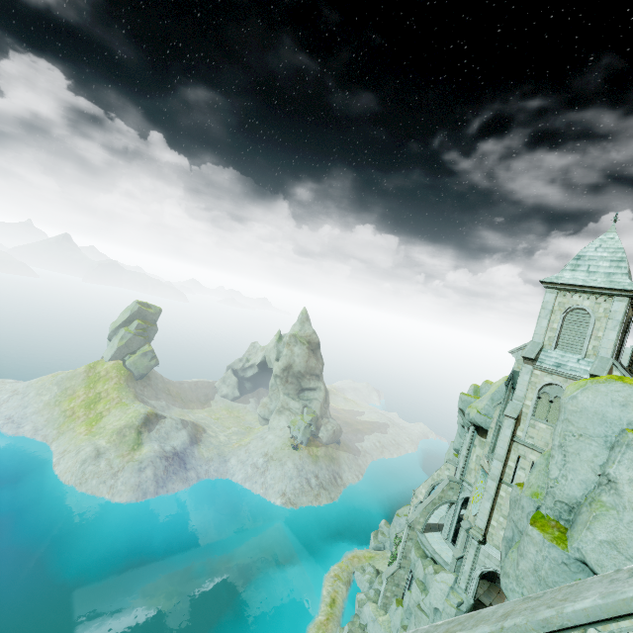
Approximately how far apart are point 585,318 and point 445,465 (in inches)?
934

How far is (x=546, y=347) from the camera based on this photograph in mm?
24953

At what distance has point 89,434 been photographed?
5628 centimetres

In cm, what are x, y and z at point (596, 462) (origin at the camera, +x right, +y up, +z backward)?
(694, -361, -784)

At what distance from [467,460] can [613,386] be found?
30.0 metres

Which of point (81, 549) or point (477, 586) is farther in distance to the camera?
point (81, 549)

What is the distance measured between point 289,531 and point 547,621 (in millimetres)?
58840

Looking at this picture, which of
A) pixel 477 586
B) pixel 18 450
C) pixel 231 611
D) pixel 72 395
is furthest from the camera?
pixel 72 395

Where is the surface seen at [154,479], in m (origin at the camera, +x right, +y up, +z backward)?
(-26.58, -26.75, -52.03)

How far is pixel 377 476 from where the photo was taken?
76062 millimetres

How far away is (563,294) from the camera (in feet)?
80.8

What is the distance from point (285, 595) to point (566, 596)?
48.9 meters

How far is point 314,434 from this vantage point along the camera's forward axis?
70188 mm

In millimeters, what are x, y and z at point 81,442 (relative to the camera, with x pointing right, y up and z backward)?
(-40565, -21777, -54656)

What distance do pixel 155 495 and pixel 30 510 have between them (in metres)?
16.7

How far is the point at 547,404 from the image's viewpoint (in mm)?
28688

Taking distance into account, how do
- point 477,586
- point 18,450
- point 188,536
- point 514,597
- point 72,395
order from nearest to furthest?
point 514,597, point 477,586, point 188,536, point 18,450, point 72,395

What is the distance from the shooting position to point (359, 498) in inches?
2537

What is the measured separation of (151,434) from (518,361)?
59.8m

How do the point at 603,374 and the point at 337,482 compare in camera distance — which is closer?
the point at 603,374

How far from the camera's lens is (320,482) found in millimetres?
62156

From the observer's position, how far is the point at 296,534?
52938 mm

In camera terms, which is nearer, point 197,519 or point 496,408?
point 496,408
